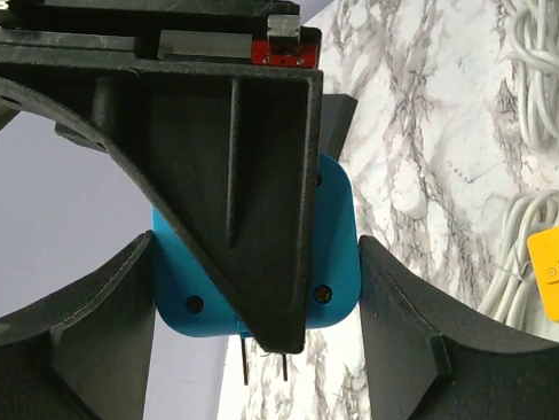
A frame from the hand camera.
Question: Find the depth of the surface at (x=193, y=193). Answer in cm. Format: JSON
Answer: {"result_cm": 12.9}

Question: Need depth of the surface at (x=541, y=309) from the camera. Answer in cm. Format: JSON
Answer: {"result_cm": 37.5}

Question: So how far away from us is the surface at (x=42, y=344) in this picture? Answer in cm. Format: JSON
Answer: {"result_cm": 7.0}

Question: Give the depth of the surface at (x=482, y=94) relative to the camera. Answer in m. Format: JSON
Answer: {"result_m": 0.473}

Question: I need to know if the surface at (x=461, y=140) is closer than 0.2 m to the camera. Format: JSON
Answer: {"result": false}

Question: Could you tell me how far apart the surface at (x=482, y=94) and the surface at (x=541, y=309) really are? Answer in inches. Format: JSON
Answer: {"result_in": 9.0}

